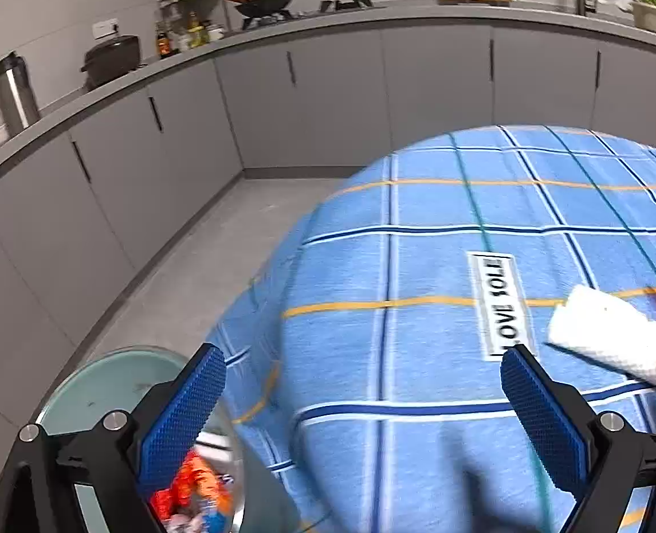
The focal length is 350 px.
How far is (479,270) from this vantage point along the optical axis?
0.786 feet

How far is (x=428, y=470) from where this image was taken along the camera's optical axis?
14.1 cm

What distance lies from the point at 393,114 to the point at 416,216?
1219 millimetres

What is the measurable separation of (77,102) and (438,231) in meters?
1.200

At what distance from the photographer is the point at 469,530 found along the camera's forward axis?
0.369ft

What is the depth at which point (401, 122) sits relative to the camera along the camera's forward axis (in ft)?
4.471

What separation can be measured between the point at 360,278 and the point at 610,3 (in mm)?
2024

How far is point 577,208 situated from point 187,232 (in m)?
1.536

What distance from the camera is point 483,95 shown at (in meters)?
1.153

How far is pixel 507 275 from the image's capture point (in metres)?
0.233

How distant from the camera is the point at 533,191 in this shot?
0.305 meters

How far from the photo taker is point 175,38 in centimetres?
166.5

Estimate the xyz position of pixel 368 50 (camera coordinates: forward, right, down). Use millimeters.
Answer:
(1194, 140, -844)

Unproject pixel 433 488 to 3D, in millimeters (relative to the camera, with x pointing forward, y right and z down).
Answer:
(133, 45, 102)

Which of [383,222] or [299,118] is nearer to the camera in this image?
[383,222]

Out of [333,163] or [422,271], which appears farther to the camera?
[333,163]

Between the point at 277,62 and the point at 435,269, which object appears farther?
the point at 277,62
